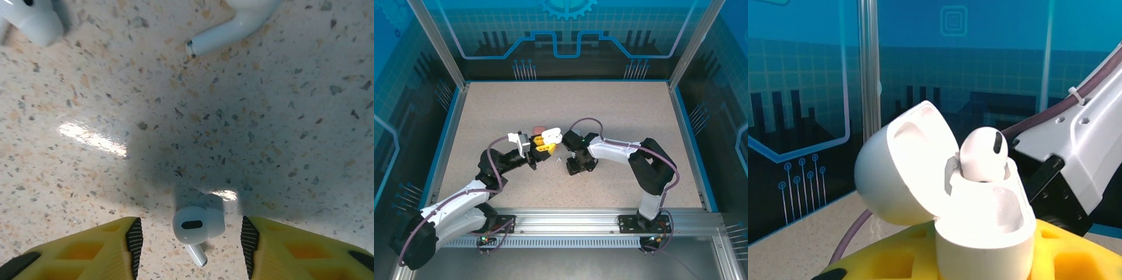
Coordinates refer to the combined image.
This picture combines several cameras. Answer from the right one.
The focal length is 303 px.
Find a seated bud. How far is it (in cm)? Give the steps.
Pixel: (982, 152)
Opposite edges: (959, 154), (1007, 154)
Span in the image = 1007 - 959 = 48 px
Physical span ≈ 1.4 cm
Distance = focal length × physical span / span in the image = 303 × 1.4 / 48 = 8.8 cm
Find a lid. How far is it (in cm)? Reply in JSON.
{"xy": [899, 175], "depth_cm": 5.5}
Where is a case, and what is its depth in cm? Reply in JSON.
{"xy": [980, 228], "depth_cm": 5.9}
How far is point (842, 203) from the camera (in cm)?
77.5
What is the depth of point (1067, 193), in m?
0.186
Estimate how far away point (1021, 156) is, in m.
0.210
